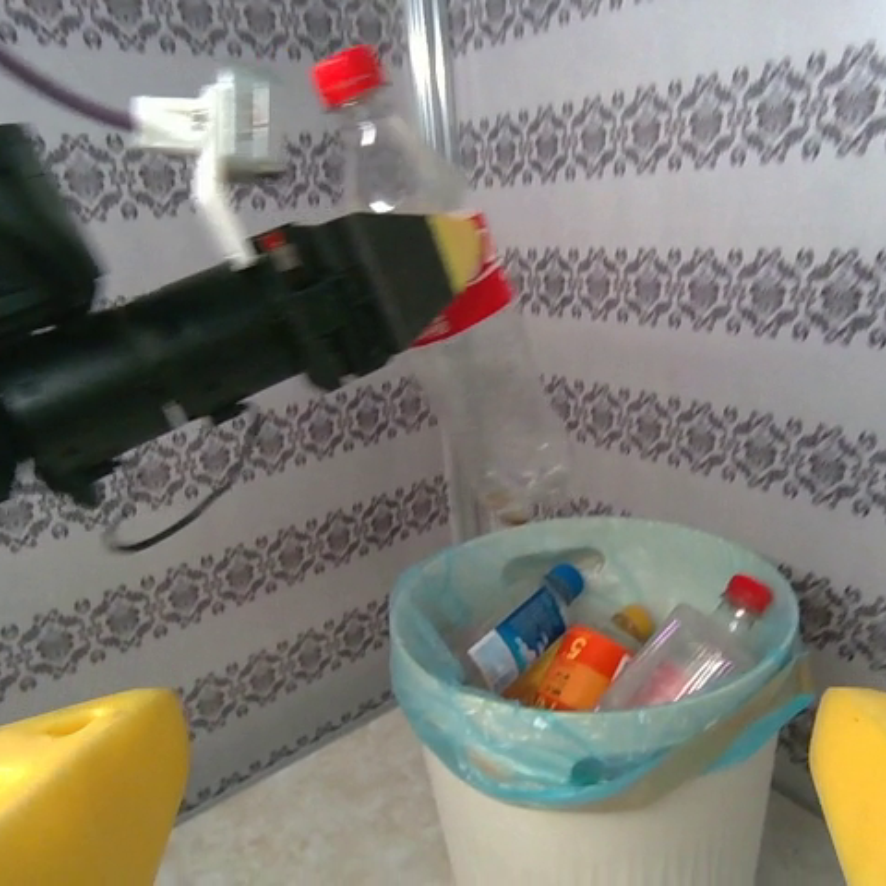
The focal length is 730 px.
Input: In the wrist cam, what up/down offset separates the end effector's pointing axis from the bin at <626, 798>?
Output: Down by 26.2 centimeters
Input: Does aligning the hand with the bin at <626, 798> involve moving right? True or false?
Output: True
Input: In this picture, the bottle at <694, 650> is left of the gripper or right?
Output: Right
Input: Is the bottle at <694, 650> still farther away than 40 centimeters along the line the tool tip is pointing? True or false?
Output: False
Input: how far in front of the tool tip is the bin at <626, 798>, along the approach
Output: 19.7 centimeters
